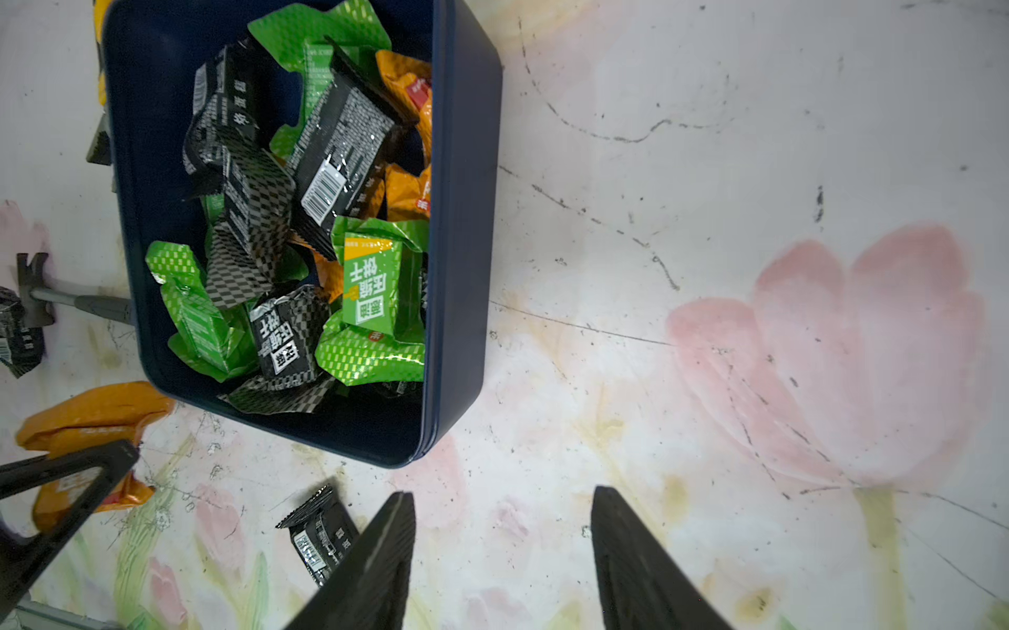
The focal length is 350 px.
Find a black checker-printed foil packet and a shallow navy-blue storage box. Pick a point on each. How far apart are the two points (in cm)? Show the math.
Black checker-printed foil packet: at (320, 526), depth ≈ 23.4 cm
Shallow navy-blue storage box: at (163, 35), depth ≈ 18.4 cm
Difference in the image plane ≈ 27.3 cm
Depth difference = 23.4 − 18.4 = 5.0 cm
Straight-line distance = √(difference in the image plane² + depth difference²) = √(27.3² + 5.0²) = 27.8 cm
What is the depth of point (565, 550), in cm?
19.7
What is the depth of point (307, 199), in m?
0.174
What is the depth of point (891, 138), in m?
0.129
